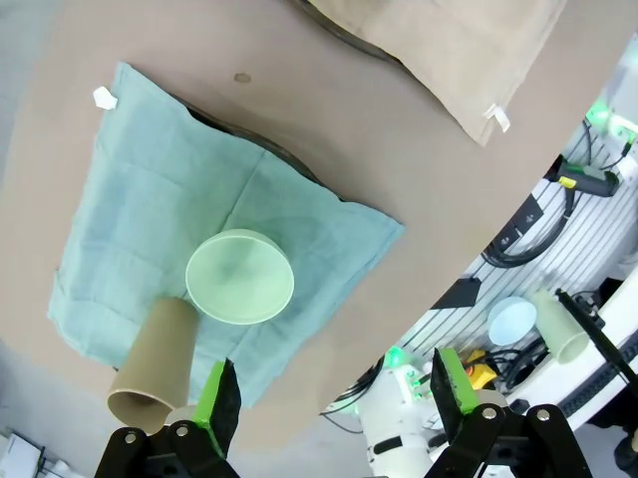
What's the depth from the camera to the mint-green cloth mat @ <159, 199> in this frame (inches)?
14.4 inches
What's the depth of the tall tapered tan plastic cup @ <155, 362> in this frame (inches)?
12.8 inches
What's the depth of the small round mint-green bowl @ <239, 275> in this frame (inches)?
14.9 inches
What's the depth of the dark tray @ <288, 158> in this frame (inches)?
13.5 inches
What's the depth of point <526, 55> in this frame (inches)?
12.5 inches
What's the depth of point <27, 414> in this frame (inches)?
77.3 inches
